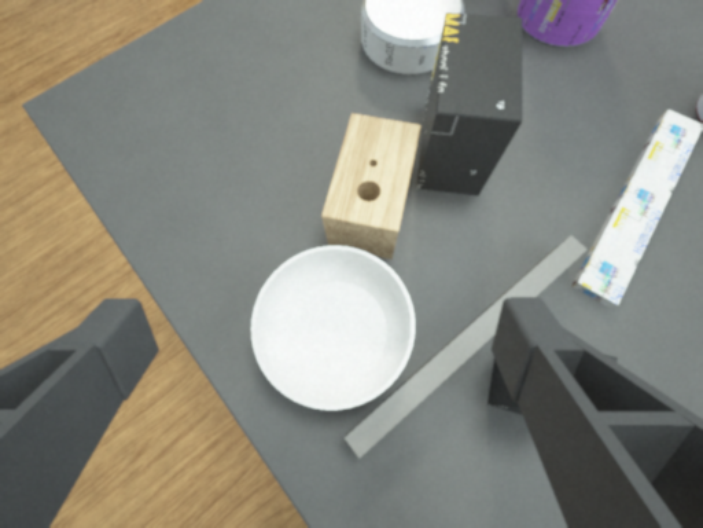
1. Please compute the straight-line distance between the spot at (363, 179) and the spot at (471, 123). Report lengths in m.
0.070 m
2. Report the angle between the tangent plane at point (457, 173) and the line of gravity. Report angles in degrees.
0°
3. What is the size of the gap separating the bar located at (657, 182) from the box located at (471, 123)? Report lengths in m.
0.087 m
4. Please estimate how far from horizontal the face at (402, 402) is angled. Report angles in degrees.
0°
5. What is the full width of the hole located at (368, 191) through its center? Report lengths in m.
0.015 m
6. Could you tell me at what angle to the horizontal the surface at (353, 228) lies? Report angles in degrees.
89°
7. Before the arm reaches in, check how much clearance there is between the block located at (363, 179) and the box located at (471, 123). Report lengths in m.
0.005 m
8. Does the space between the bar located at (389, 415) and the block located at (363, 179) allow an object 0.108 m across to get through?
no
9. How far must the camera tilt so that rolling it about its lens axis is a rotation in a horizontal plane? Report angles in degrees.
19°
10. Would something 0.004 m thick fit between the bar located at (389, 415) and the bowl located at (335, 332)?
yes
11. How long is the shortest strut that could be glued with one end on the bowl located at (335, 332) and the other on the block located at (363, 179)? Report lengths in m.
0.012 m
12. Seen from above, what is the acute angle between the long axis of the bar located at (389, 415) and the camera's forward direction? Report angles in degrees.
56°
